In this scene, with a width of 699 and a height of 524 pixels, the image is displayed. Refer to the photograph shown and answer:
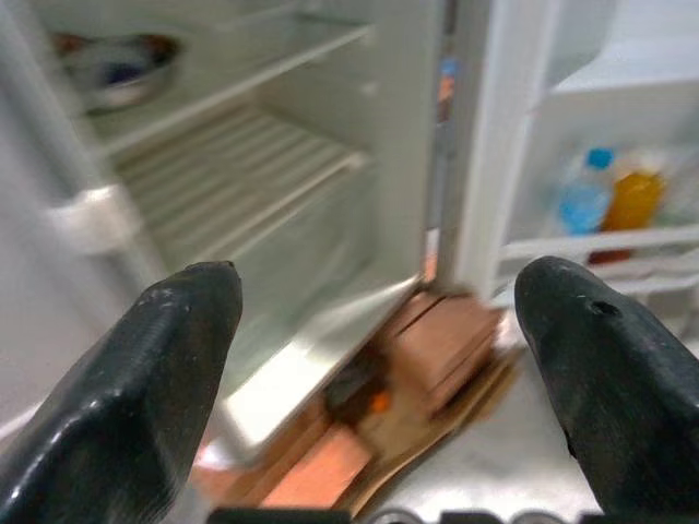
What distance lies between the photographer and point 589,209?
0.61 m

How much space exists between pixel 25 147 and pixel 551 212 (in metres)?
0.61

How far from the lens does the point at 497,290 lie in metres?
0.68

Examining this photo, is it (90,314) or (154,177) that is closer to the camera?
(90,314)

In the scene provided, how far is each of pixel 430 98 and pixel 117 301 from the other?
42.7 centimetres

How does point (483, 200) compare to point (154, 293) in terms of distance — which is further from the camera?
point (483, 200)

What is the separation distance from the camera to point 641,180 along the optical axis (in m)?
0.60

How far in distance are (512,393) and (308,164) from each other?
0.63 metres

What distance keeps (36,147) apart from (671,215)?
0.77 m

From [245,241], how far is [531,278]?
1.537 ft

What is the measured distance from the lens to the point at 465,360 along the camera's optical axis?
81.6 centimetres

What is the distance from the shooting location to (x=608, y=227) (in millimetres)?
651

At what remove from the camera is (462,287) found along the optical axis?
2.521 feet

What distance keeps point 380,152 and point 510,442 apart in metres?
0.60

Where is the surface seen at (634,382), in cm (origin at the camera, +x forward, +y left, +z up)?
(6.3, -4.0, -1.7)

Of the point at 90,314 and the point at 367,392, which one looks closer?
the point at 90,314

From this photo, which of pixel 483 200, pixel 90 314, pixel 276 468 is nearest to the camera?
pixel 90 314

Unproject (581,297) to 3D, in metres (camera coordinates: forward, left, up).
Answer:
(0.080, -0.041, -0.006)

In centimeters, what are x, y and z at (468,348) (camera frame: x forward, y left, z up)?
(79.5, -20.3, -15.6)

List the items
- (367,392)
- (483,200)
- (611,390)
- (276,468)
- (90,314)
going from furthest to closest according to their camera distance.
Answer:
(367,392), (276,468), (483,200), (90,314), (611,390)

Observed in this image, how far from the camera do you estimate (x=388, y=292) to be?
78.4 centimetres

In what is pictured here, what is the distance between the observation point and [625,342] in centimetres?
6.6

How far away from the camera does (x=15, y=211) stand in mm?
241
